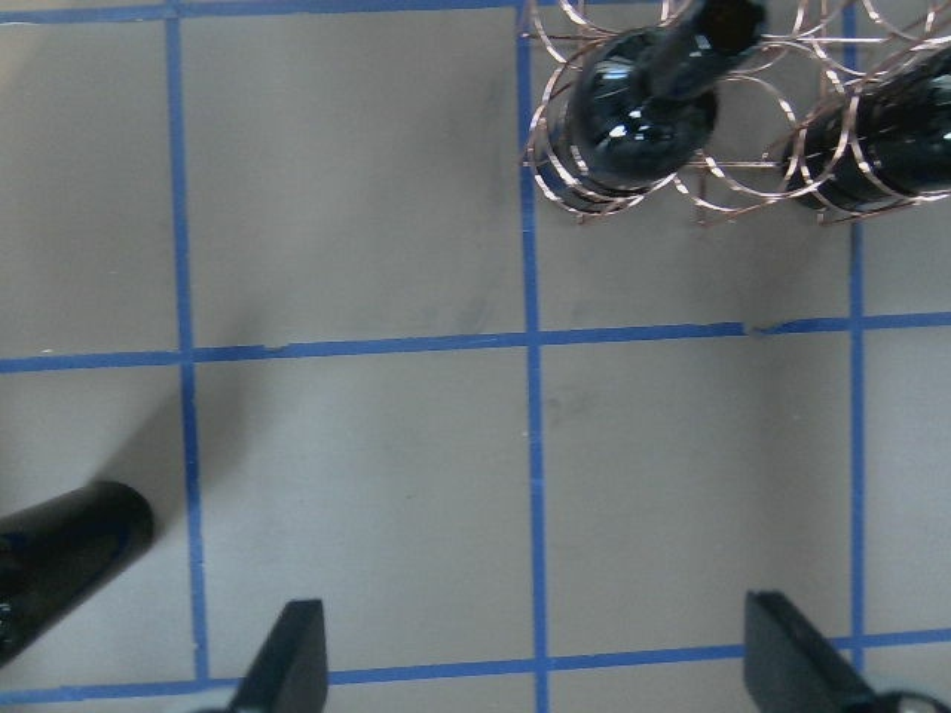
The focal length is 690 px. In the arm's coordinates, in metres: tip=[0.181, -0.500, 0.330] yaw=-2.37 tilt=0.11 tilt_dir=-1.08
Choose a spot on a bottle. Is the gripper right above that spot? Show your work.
Bottle: pixel (642, 104)
Going straight down, the gripper lands at: (483, 445)
Gap right in the image ≈ 0.066 m
Gap up in the image ≈ 0.171 m
Image right, in the arm's axes = (cos(yaw), sin(yaw)) = (cos(-2.37), sin(-2.37)) = (-0.717, -0.697)
Image up, in the arm's axes = (-sin(yaw), cos(yaw)) = (0.697, -0.717)
Move = gap right × image right + gap up × image up = 0.066 × (-0.717, -0.697) + 0.171 × (0.697, -0.717) = (0.072, -0.169) m
Goal = tip + move = (0.181, -0.500) + (0.072, -0.169) = (0.253, -0.669) m
Distance to move = √(0.072² + (-0.169)²) = 0.184 m
Lined up (within 0.02 m)? 0.184 ≥ 0.02, so no
